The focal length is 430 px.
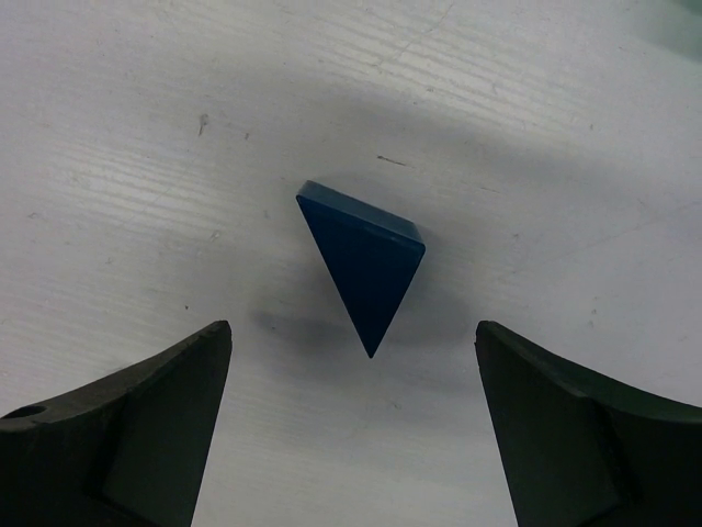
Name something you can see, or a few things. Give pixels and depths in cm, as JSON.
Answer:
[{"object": "dark blue triangular wedge", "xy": [362, 255], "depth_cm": 12.1}]

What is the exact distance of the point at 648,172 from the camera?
13.9 centimetres

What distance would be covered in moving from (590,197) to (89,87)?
0.17 m

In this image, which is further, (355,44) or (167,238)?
(167,238)

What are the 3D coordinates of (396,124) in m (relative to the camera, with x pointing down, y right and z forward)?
(-0.046, 0.012, 0.137)

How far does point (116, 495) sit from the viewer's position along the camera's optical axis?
0.08 meters

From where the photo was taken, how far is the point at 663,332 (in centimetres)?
15.7

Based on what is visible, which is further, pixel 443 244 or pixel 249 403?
pixel 249 403

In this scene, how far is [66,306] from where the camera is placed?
16.2 cm

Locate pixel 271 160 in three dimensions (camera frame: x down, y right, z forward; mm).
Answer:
(-36, -29, 142)

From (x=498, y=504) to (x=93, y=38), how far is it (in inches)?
9.11

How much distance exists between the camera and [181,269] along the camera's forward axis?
0.16 m

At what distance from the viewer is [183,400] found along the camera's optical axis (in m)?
0.11

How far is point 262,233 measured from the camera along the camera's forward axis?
0.493ft

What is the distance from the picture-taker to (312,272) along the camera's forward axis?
6.08 inches

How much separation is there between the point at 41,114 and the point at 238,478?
15.8 centimetres

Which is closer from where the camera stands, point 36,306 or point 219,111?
point 219,111

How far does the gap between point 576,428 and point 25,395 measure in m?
0.20
